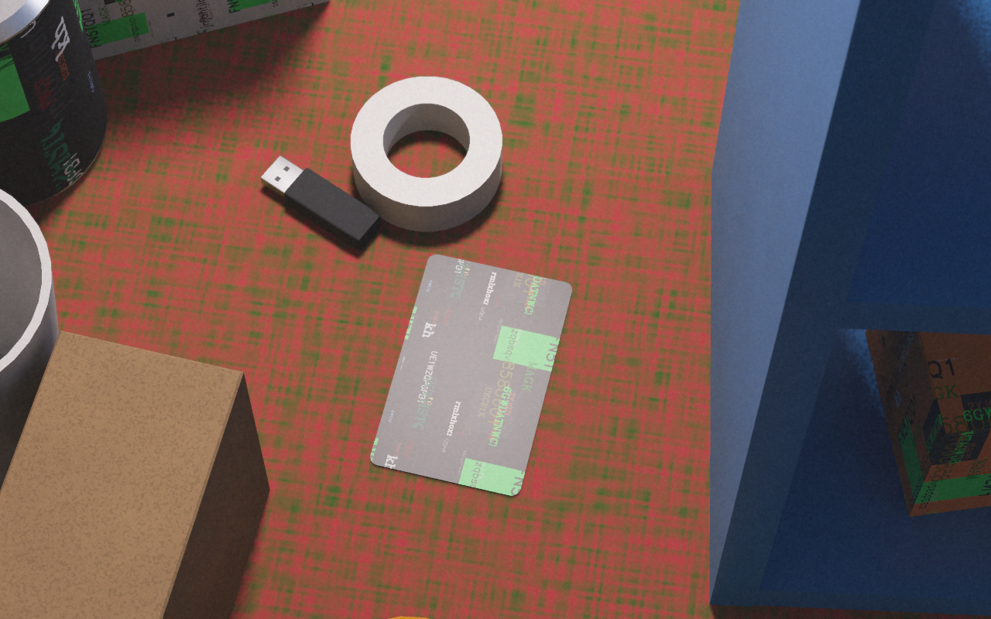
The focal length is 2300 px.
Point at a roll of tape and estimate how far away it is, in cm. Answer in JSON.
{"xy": [423, 113], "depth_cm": 85.3}
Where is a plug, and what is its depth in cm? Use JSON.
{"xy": [323, 203], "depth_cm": 83.9}
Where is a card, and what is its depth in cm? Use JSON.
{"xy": [472, 375], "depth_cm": 81.6}
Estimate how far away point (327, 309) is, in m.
0.829
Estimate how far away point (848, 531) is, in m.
0.775
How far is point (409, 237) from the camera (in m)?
0.843
